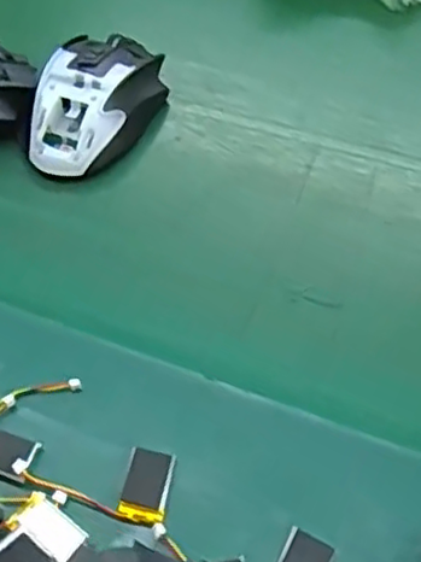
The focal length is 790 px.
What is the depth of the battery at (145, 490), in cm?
35.2
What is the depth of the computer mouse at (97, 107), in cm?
49.3
